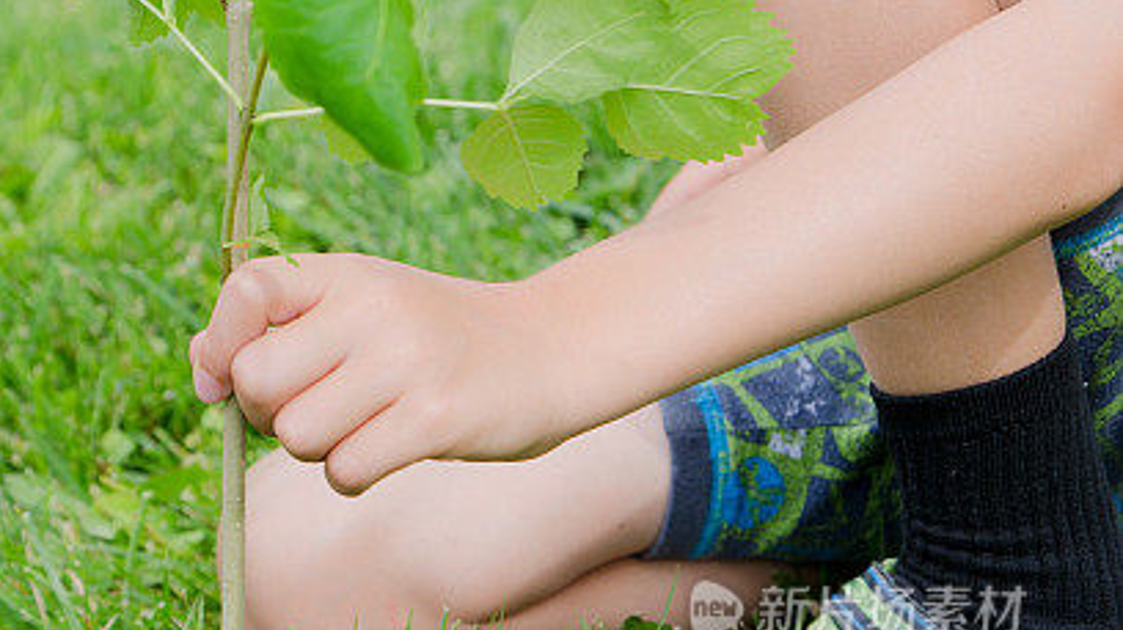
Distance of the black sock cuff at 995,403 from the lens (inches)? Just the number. 42.5
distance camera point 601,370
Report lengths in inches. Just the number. 35.9
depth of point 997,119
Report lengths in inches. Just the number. 37.8
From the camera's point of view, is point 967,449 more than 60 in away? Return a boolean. False
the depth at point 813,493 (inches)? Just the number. 48.2
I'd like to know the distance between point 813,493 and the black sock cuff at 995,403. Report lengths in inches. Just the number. 6.0
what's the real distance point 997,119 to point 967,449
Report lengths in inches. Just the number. 6.5
